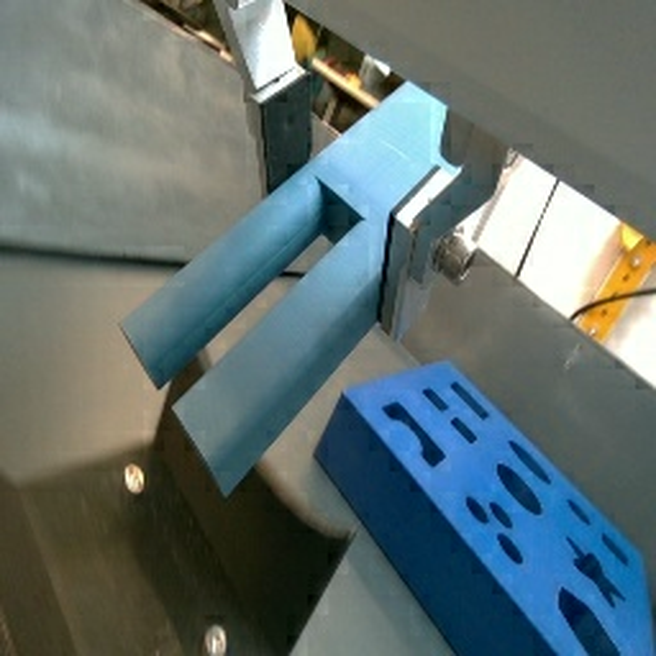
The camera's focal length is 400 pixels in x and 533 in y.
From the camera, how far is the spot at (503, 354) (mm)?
528 mm

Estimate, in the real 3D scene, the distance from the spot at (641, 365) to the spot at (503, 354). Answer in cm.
17.9 cm

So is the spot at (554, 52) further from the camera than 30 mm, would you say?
yep

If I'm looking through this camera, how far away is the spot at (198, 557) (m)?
0.201 m

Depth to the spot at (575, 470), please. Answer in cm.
47.8 cm

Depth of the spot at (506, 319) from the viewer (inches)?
21.0 in

